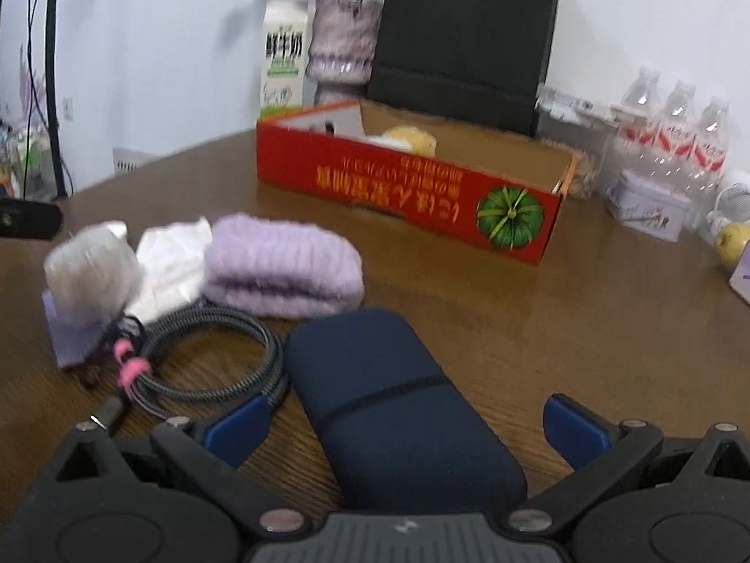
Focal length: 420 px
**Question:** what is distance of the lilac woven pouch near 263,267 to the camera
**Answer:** approximately 22.7 centimetres

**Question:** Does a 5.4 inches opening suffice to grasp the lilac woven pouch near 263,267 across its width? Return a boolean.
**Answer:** true

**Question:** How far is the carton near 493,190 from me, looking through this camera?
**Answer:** approximately 34.9 centimetres

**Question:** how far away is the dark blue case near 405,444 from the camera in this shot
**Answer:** approximately 16.2 centimetres

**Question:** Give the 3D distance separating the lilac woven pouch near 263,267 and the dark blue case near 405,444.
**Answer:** approximately 12.7 centimetres

